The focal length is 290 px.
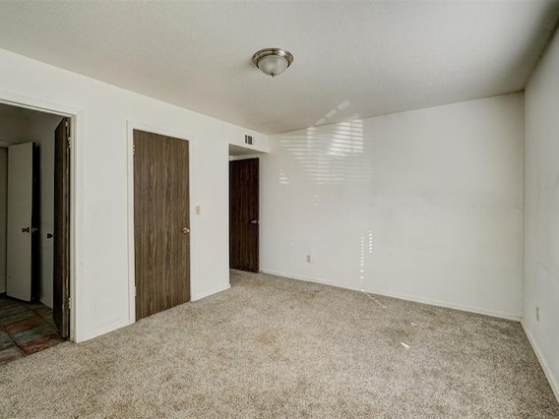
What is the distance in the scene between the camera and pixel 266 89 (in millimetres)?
2950

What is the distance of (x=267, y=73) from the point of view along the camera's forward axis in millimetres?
2398

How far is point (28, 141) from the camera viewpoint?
3.79m

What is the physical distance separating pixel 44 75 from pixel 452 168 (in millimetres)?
4195

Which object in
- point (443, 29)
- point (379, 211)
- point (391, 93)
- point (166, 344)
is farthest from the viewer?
point (379, 211)

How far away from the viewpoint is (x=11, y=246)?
12.3ft

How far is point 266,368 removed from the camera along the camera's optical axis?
221 cm

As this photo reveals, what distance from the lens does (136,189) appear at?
3.02m

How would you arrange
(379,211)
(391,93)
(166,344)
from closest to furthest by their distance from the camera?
(166,344)
(391,93)
(379,211)

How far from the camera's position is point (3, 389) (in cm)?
191

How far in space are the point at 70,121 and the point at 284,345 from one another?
2.78 metres

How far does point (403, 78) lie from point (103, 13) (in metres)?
2.42

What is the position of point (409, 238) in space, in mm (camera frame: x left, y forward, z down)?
(-1669, 3804, 373)

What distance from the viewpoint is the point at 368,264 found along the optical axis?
13.5ft

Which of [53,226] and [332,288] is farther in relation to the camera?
[332,288]

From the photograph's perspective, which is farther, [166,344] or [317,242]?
[317,242]

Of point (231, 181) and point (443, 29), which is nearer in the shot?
point (443, 29)

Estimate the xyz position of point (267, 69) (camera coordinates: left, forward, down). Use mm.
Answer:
(102, 2326, -1122)

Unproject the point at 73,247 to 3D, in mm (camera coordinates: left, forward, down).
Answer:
(1869, 2570, 343)

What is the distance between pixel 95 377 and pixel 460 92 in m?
4.19

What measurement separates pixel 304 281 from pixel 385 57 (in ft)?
10.9

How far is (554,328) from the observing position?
2053 mm

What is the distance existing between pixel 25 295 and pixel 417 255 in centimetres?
500
